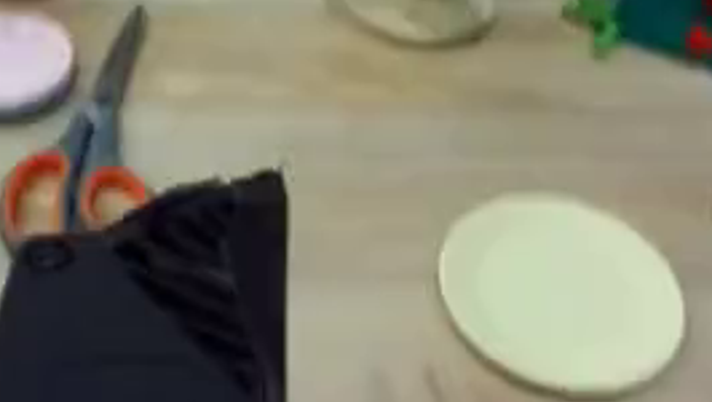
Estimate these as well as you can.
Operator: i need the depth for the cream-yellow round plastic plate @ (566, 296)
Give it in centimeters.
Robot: 48.1 centimeters
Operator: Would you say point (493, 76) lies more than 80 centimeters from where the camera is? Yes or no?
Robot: No
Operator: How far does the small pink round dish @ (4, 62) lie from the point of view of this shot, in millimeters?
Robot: 553 millimeters
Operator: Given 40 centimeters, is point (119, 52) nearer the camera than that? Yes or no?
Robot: No
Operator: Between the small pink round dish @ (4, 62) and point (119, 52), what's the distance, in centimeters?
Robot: 6.7 centimeters
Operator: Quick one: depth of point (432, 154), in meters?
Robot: 0.543 meters
